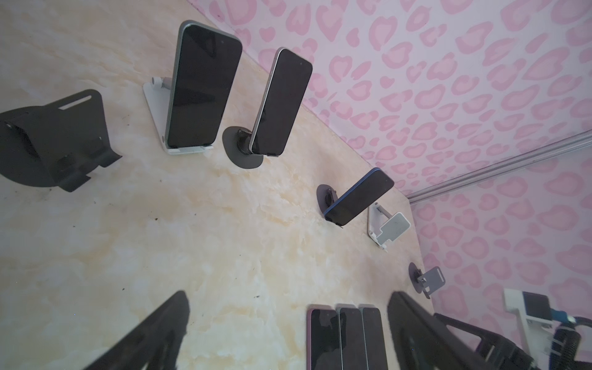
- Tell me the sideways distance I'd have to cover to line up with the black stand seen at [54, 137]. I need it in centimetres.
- left 18.8cm
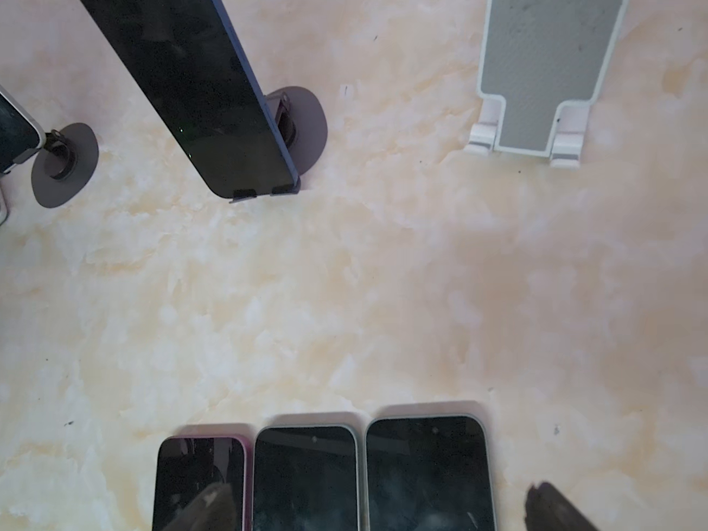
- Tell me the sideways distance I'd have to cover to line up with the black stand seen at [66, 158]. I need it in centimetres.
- left 29.7cm
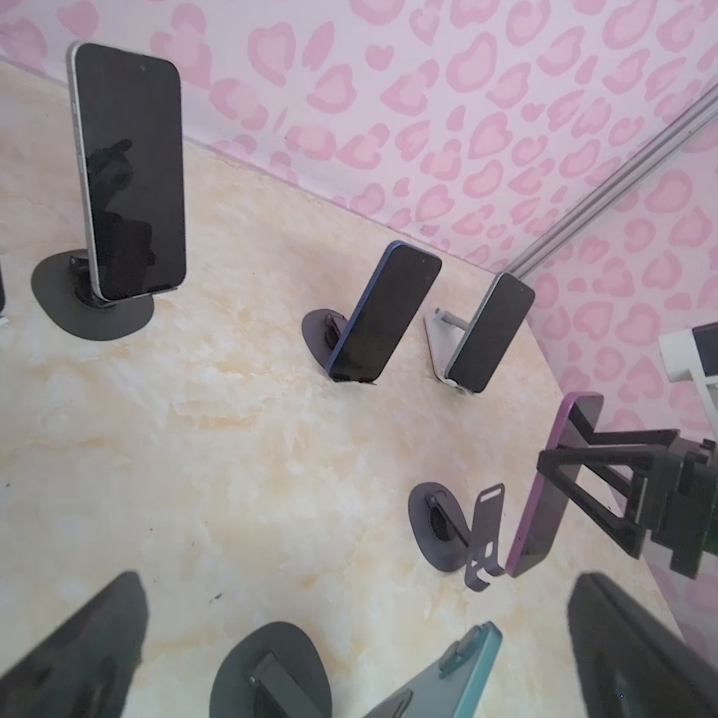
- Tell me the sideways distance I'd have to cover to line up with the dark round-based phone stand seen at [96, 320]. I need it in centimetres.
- left 20.0cm
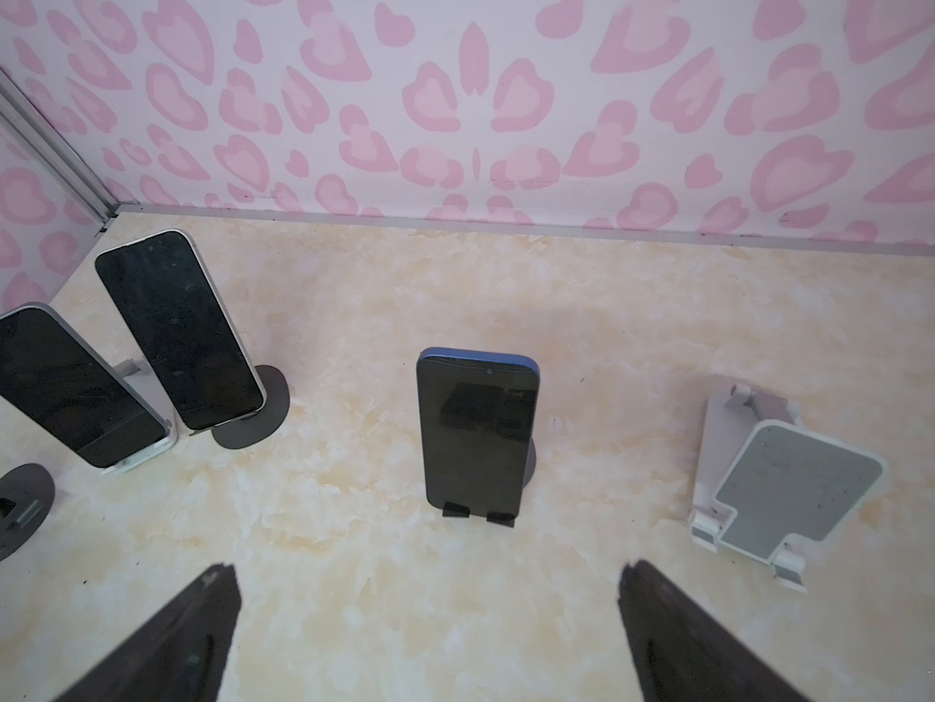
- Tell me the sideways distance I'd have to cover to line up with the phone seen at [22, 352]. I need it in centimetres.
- left 30.2cm
